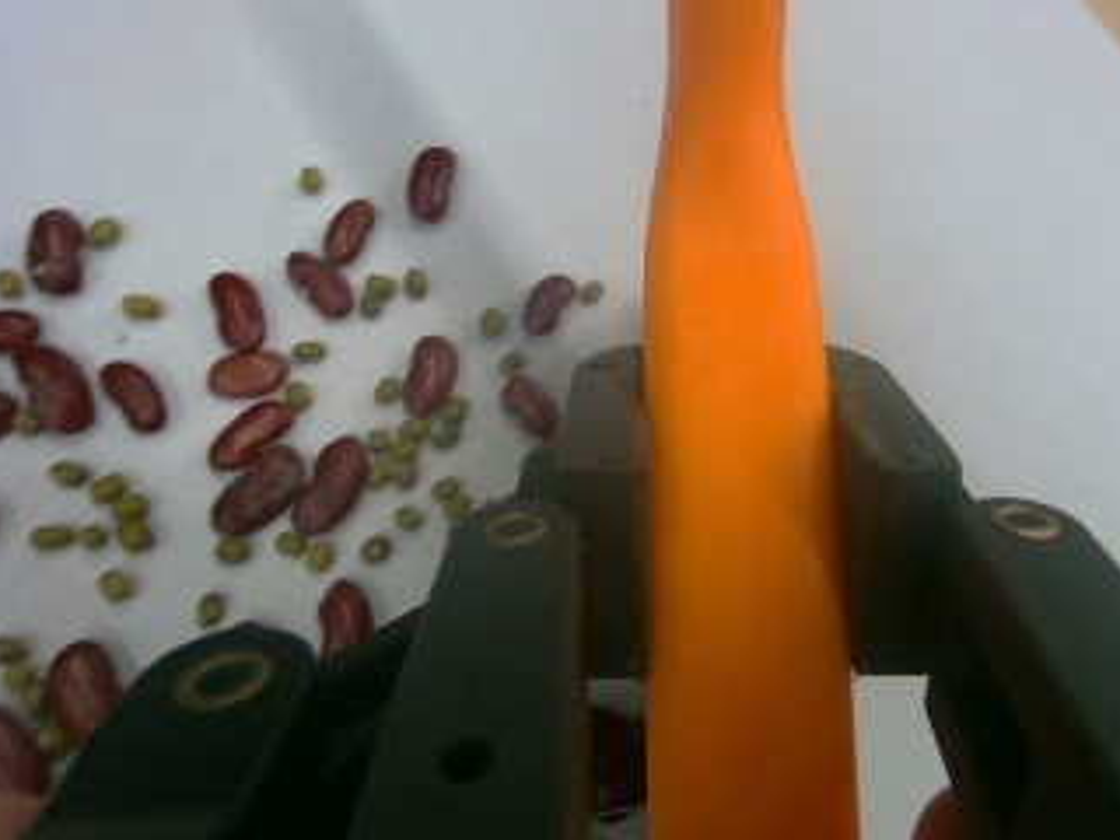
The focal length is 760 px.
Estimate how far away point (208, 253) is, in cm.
14.2
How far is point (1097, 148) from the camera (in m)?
0.23
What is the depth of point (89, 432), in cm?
12.6
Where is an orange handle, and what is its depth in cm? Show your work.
Location: (747, 673)
Endpoints: (649, 420), (827, 419)
Apparent size = √((827 − 649)² + (420 − 419)²) = 178 px
Real size ≈ 1.9 cm
Distance from the camera = focal length × real size / apparent size = 760 × 1.9 / 178 = 8.1 cm
